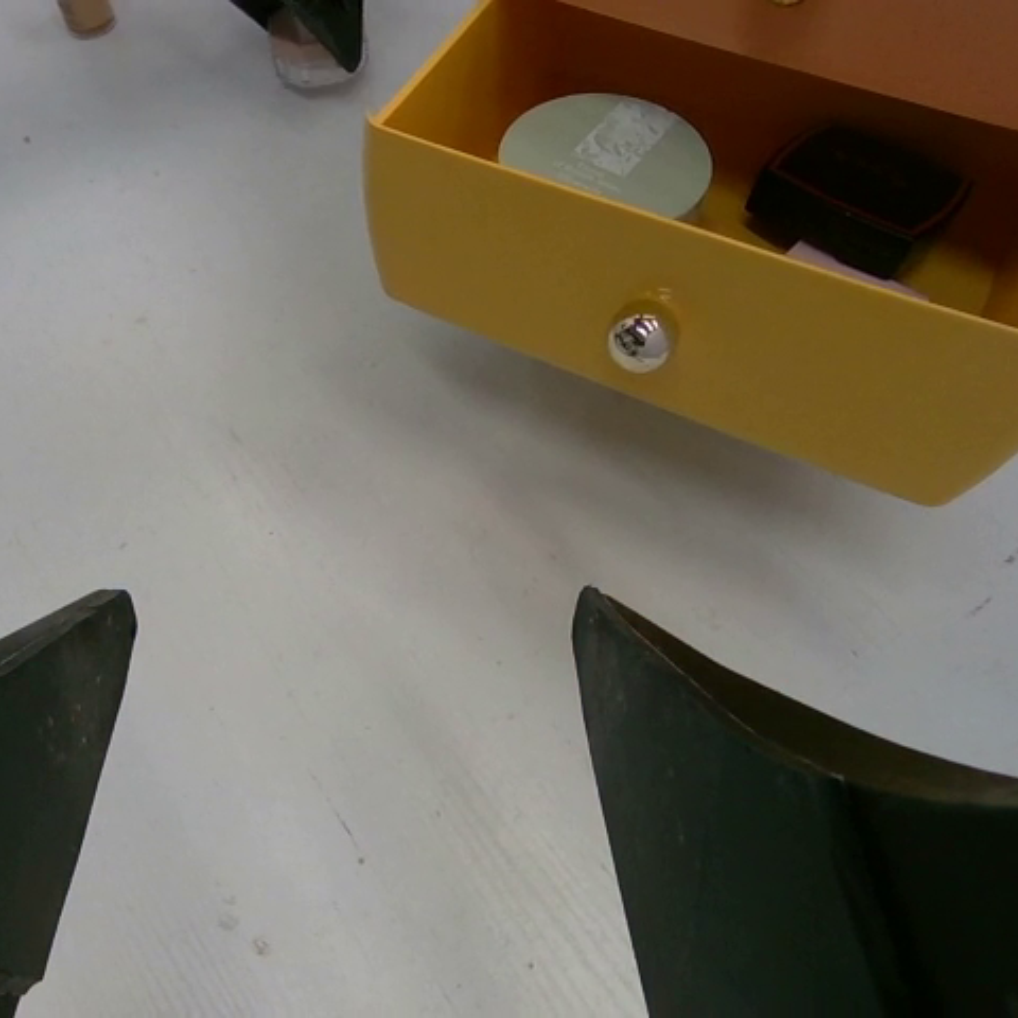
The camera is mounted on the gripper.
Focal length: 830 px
Q: I'm curious how wide the silver knob near <633, 340> is. Use a full sentence.
A: A gripper closing on the silver knob near <633, 340> needs an opening of about 0.020 metres.
Q: Distance, the compact near <609, 149> to the silver knob near <633, 340>? Use a full sentence.
A: Measured point to point, the compact near <609, 149> and the silver knob near <633, 340> are 0.082 metres apart.
